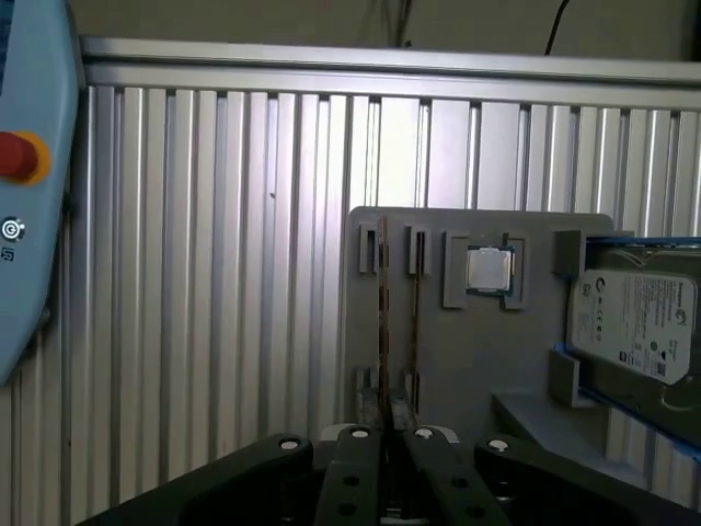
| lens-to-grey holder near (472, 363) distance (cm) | 33.7 |
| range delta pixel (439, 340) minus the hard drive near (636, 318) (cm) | 8.1 |
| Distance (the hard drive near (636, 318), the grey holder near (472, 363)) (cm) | 12.0 |
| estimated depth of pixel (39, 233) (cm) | 29.8 |
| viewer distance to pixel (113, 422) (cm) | 34.7 |
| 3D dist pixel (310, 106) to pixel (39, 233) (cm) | 21.4 |
